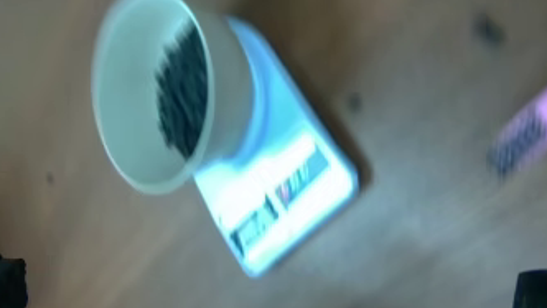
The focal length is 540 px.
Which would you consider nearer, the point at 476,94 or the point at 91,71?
the point at 476,94

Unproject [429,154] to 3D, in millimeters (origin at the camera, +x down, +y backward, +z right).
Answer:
(-1, -386, 112)

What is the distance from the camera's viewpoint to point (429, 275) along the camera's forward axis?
1.304 feet

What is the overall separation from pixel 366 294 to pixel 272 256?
0.088m

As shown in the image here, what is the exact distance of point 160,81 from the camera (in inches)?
20.09

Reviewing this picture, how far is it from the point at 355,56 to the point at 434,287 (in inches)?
7.13

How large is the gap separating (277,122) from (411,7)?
0.467 ft

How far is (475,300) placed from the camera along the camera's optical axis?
1.232 ft

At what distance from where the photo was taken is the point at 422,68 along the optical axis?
0.381 m

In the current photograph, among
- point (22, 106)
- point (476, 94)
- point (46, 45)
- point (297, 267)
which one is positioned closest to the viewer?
point (476, 94)

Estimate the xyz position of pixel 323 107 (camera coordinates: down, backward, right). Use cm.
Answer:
(-3.9, -44.5, 4.2)

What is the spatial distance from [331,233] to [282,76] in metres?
0.136

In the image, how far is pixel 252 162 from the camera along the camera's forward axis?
47.2cm

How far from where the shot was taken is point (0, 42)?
73.4cm

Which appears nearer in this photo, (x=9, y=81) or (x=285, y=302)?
(x=285, y=302)

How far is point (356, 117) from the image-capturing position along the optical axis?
1.391 ft

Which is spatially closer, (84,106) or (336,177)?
(336,177)

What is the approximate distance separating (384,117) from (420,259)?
0.350 ft

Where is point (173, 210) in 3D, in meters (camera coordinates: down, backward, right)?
(0.061, -0.600, -0.110)

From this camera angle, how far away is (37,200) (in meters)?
0.842

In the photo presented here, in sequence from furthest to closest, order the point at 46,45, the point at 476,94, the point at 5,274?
the point at 46,45
the point at 476,94
the point at 5,274

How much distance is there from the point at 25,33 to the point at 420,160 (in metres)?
0.606

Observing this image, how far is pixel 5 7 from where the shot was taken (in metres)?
0.688
